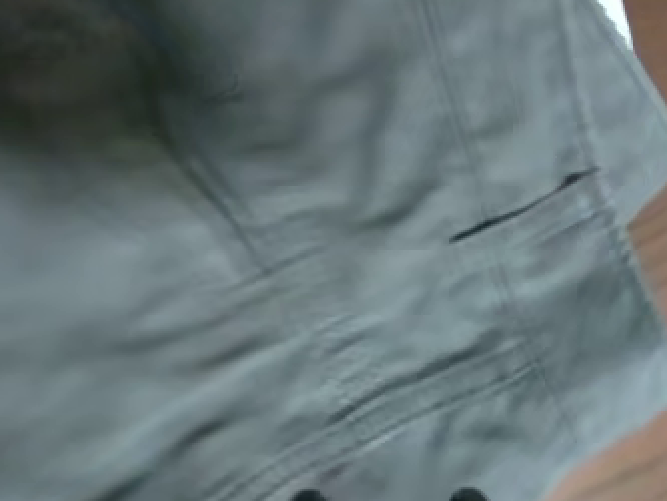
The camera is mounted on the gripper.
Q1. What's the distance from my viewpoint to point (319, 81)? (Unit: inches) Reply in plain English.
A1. Close to 7.5 inches.

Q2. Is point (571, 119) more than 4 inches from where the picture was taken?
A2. Yes.

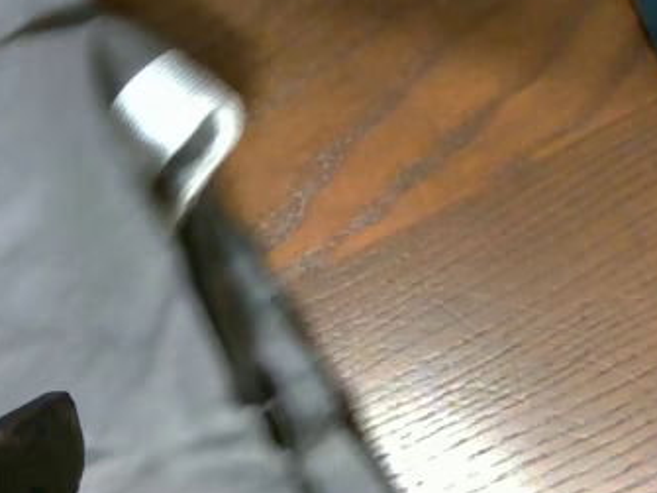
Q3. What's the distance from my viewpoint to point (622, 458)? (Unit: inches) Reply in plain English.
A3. Close to 8.1 inches.

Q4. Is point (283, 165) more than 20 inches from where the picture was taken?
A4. No.

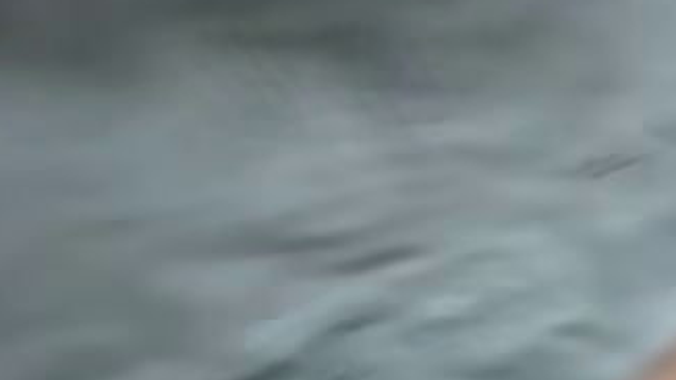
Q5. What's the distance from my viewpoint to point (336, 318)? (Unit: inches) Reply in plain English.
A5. Close to 9.3 inches.

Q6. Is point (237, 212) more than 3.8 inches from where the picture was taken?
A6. Yes.

